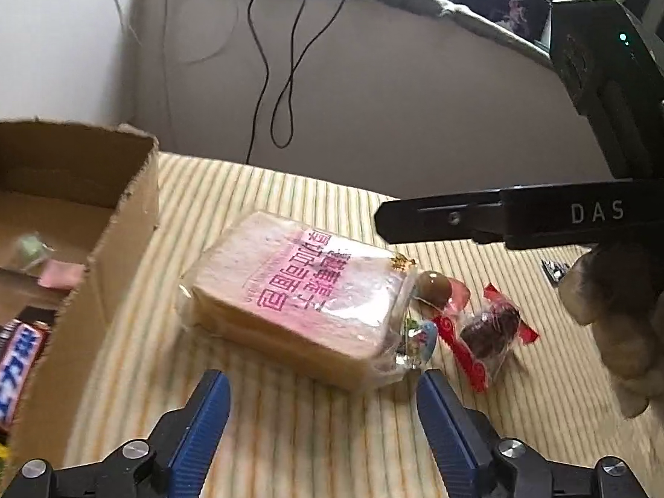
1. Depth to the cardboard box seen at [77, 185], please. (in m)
I'd estimate 0.218 m.
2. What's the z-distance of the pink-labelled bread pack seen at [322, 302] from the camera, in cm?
Looks like 18.7 cm.
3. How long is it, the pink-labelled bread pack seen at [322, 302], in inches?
About 4.5 in.
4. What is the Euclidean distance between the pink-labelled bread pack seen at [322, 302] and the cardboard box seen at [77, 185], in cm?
Straight line: 19.5 cm.
